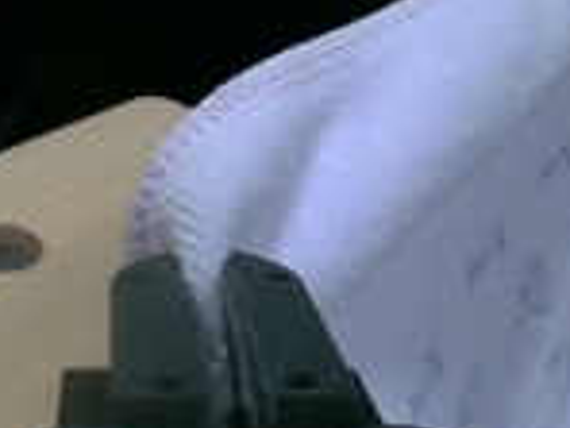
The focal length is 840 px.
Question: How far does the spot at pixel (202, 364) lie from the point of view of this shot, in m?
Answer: 0.083

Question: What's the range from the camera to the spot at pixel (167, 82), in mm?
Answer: 1386

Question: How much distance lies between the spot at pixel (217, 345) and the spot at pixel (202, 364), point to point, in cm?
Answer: 1.7

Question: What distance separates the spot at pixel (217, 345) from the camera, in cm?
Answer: 9.9

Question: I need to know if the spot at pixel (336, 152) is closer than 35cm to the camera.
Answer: Yep

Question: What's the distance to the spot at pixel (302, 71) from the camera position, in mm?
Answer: 143

